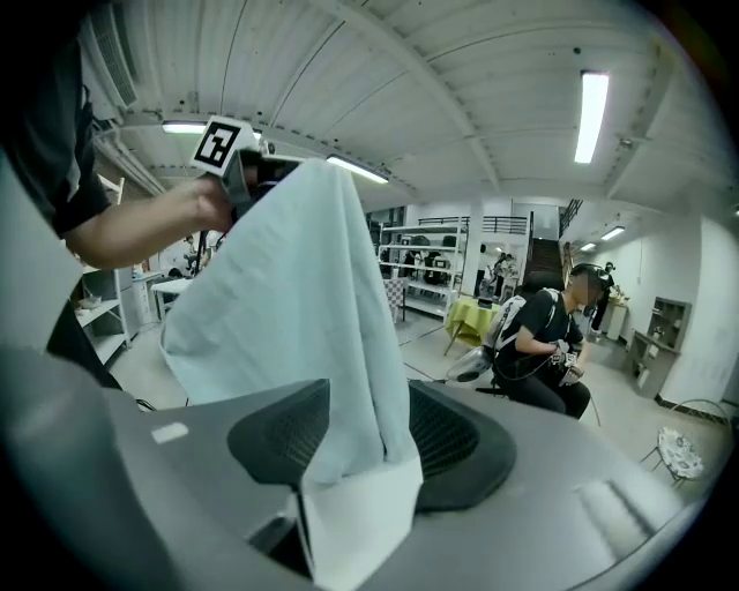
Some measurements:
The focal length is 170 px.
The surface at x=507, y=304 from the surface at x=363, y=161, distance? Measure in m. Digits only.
3.18
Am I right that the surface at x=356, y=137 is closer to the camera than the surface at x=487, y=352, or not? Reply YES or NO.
NO
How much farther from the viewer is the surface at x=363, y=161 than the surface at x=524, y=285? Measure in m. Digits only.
1.49
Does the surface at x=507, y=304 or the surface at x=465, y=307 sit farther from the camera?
surface at x=465, y=307
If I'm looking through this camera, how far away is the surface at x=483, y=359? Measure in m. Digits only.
1.11
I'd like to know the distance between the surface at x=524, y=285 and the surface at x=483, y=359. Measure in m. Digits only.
0.75
